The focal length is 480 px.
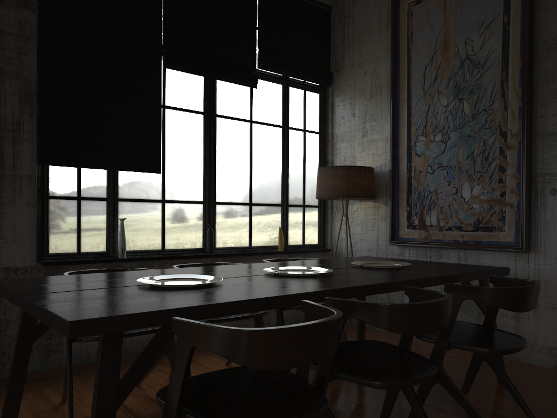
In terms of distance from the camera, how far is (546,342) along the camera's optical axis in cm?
465

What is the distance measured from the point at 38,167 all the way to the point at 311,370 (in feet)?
10.4

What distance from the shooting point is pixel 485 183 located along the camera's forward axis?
5.06m

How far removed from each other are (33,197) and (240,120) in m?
2.57

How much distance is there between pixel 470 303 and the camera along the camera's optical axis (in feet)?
17.2

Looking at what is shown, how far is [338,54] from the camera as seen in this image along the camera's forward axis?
6753 mm

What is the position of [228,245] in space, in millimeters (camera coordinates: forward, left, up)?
(5842, 610, -250)

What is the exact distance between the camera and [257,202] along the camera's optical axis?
612cm

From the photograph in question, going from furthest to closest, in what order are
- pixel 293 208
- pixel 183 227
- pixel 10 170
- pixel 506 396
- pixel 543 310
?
pixel 293 208 > pixel 183 227 > pixel 543 310 > pixel 10 170 > pixel 506 396

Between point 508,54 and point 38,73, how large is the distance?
4546 millimetres

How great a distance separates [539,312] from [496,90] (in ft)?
7.46

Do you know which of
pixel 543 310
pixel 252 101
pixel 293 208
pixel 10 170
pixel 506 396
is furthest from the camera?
pixel 293 208

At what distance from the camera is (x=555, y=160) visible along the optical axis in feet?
15.1

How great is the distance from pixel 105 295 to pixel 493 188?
4060 mm

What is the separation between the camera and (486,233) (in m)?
5.05

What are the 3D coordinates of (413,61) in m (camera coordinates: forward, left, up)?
(5.74, -1.60, 1.94)

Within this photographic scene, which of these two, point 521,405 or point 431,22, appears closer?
point 521,405

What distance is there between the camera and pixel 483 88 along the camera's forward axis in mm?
5075

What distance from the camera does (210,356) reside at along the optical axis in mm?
4944

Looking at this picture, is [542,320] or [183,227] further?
[183,227]

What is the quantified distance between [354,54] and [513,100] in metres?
2.40

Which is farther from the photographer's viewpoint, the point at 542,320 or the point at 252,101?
the point at 252,101

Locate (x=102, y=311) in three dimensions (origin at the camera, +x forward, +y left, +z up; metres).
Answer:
(2.07, 0.75, -0.37)
